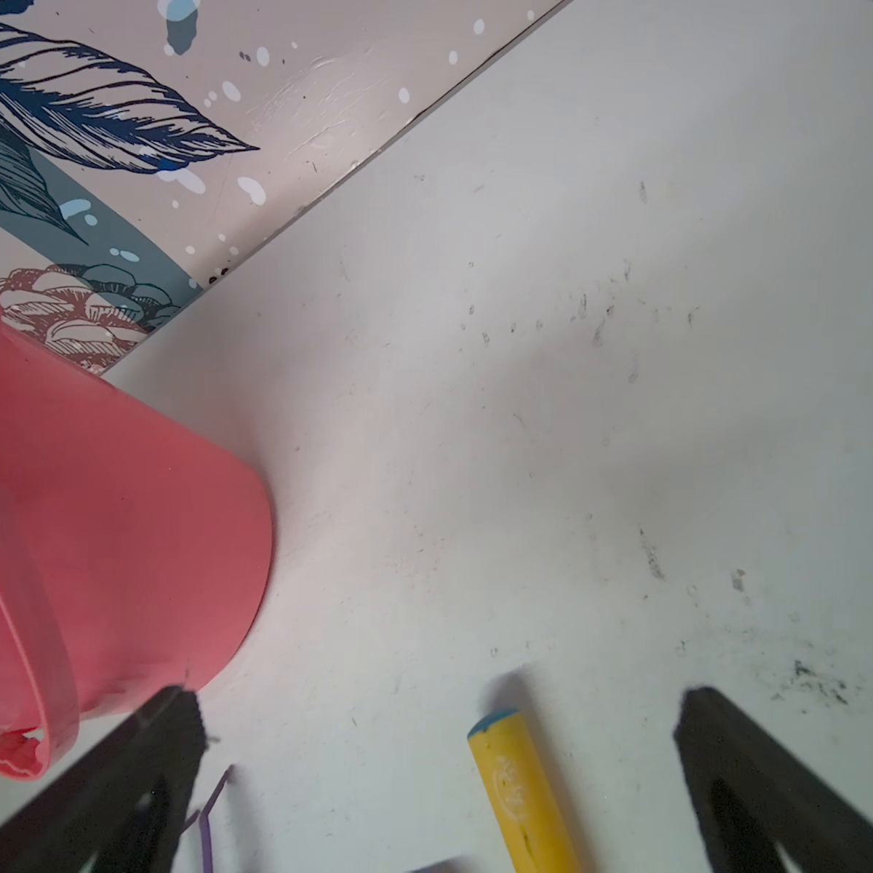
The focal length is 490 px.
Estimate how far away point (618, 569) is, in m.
0.223
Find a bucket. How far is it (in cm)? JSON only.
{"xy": [8, 559], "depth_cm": 16.9}
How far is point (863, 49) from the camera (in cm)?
25.3
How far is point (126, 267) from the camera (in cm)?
50.2
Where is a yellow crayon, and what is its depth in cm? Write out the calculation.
Location: (503, 747)
Endpoints: (493, 808), (550, 788)
Size in the image = √((550 − 493)² + (808 − 788)²) = 60 px
Real size ≈ 2.4 cm
Distance = focal length × real size ÷ size in the image = 490 × 2.4 ÷ 60 = 19.6 cm
